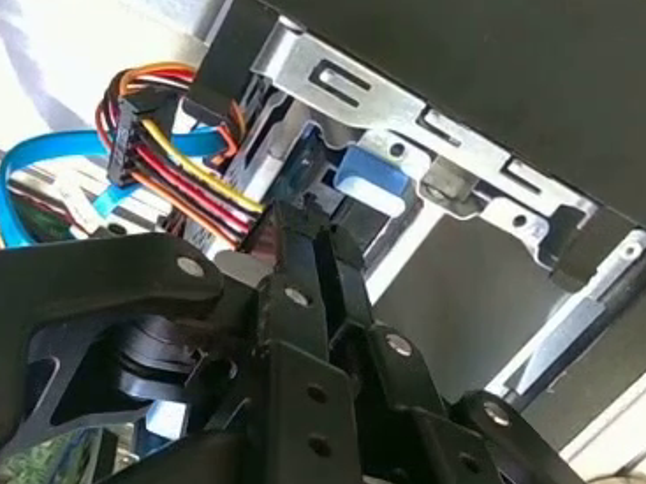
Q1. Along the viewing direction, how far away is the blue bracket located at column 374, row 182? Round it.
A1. Approximately 16 centimeters.

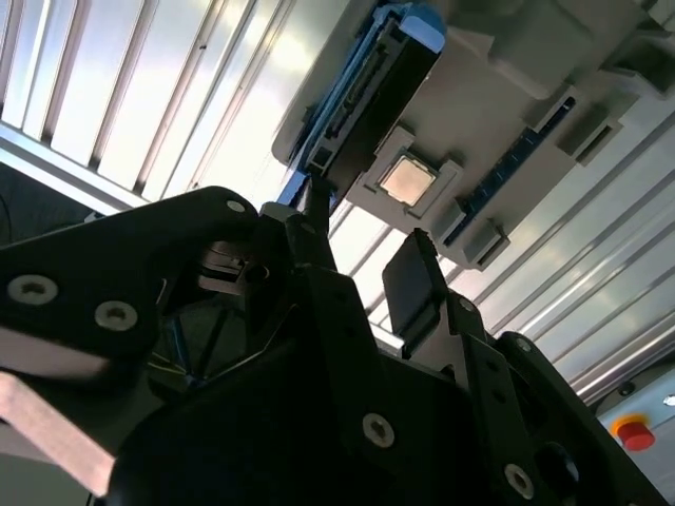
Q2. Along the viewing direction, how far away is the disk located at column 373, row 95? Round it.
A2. Approximately 16 centimeters.

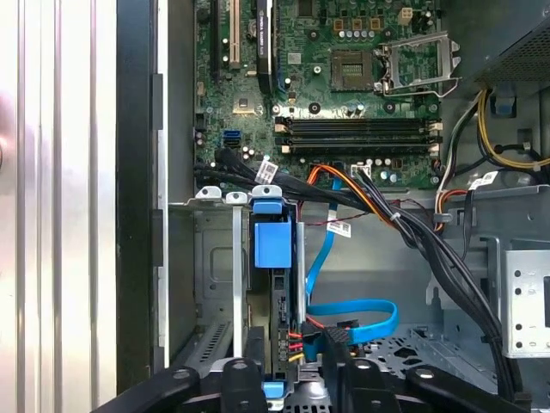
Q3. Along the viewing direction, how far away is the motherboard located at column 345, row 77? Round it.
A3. Approximately 34 centimeters.

